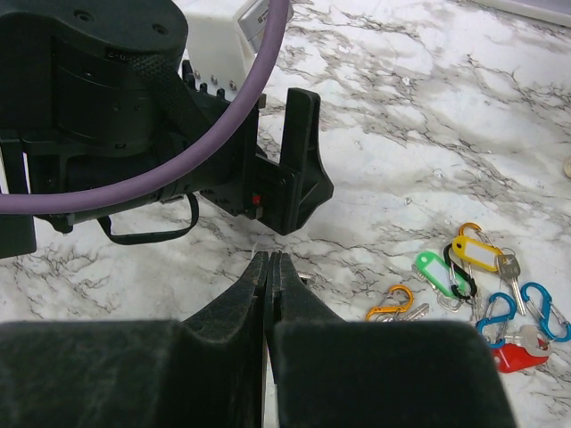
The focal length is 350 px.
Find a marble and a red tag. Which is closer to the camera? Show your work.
Marble: at (444, 93), depth ≈ 39.1 cm
Red tag: at (510, 357), depth ≈ 28.3 cm
Depths: 28.3 < 39.1
Answer: red tag
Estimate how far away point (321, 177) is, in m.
0.29
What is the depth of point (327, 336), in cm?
3.3
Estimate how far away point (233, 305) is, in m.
0.09
